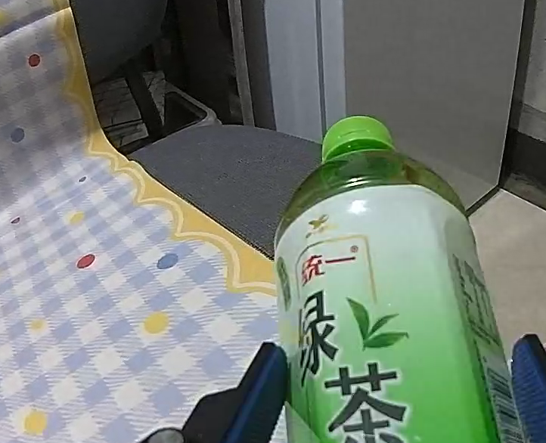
the spot at (x=61, y=171) distance from lens:
45 cm
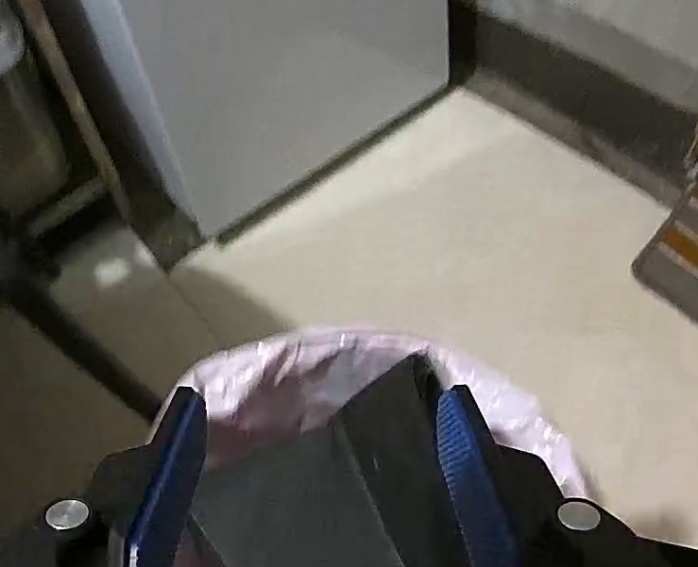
the spot at (x=121, y=64) distance from lens:
63 cm
